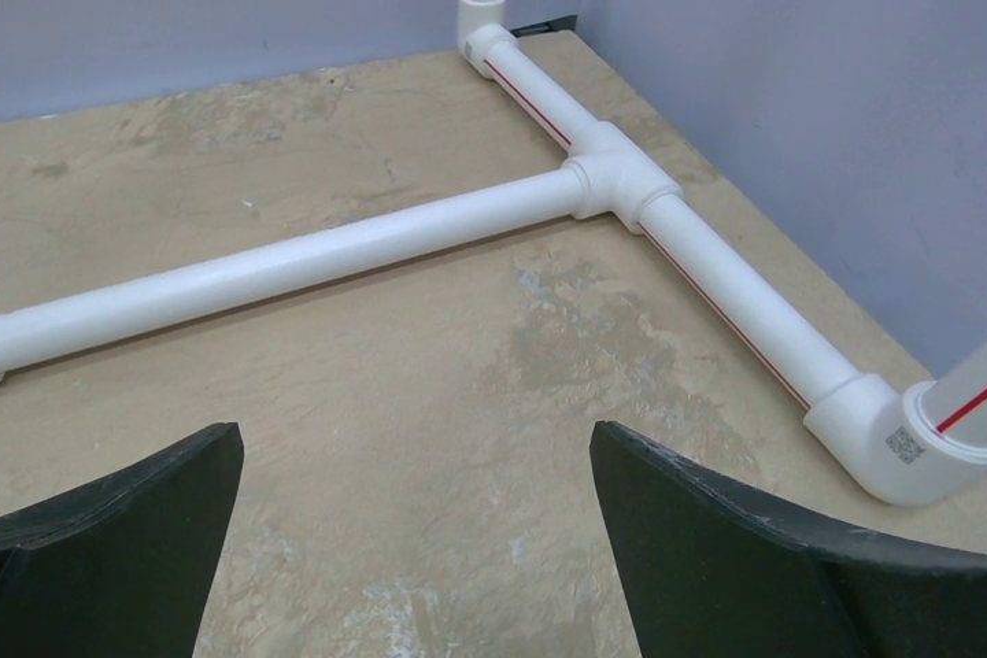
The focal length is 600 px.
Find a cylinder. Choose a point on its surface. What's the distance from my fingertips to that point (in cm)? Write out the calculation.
Where the fingertips would meet: at (414, 442), depth ≈ 14.8 cm
Cylinder: at (33, 335), depth ≈ 26.0 cm
Ahead = object depth - fingertip depth = 26.0 - 14.8 = 11.2 cm
Right of the fingertips ≈ -16.9 cm
Down from the fingertips ≈ -2.7 cm
Total distance = √(ahead² + right² + down²) = √(11.2² + (-16.9)² + (-2.7)²) = 20.5 cm
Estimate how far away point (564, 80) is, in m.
0.44
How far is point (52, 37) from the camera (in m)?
0.41
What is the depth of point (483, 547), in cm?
22.6
